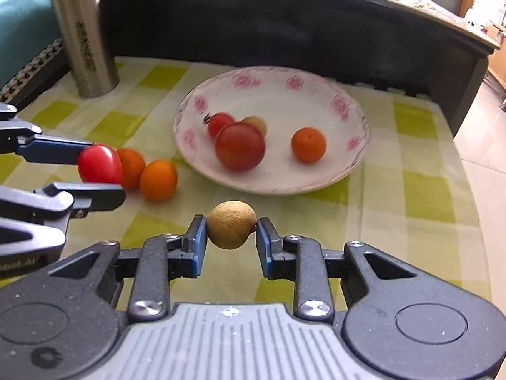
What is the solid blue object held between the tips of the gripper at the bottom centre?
It's brown, not blue: a small round object
Please estimate how far the steel flask seen at (84, 28) lies from the white floral plate seen at (343, 105). Report lengths in cm. A rough figure will do.
roughly 31 centimetres
Planning a pinch grasp on the small orange seen at (308, 144): how wide is it (cm)? A rough figure will do.
roughly 3 centimetres
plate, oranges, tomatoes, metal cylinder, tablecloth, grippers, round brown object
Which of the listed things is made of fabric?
Tablecloth
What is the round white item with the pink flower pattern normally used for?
Serving food
Depth to the white floral plate seen at (343, 105), please. Report lengths in cm. A rough figure will do.
roughly 28 centimetres
